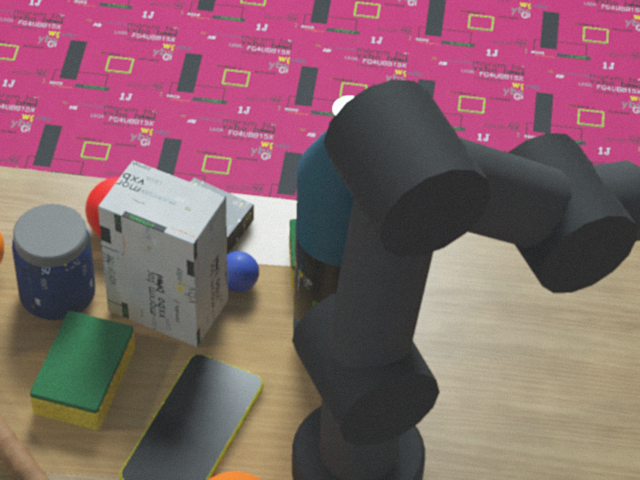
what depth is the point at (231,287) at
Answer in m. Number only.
1.89
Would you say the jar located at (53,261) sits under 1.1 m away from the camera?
No
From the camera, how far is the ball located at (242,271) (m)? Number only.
1.88
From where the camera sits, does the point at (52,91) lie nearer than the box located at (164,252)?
No
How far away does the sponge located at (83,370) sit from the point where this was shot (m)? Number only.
1.80
